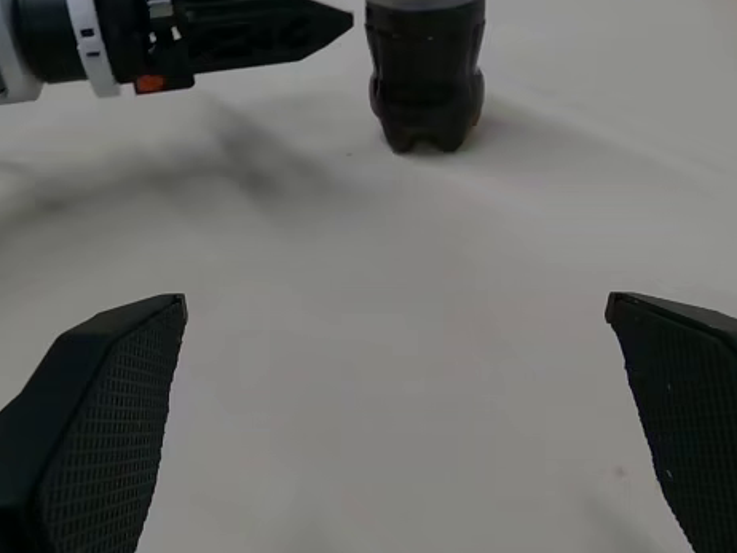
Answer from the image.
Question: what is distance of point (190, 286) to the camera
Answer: 26.2 cm

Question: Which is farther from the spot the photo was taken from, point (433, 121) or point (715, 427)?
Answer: point (433, 121)

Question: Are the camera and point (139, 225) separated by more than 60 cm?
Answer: no

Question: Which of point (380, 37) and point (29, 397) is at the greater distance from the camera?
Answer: point (380, 37)

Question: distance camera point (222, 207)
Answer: 30.9 cm

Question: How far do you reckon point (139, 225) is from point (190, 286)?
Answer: 6.3 cm

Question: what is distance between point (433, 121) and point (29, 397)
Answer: 26.8 cm

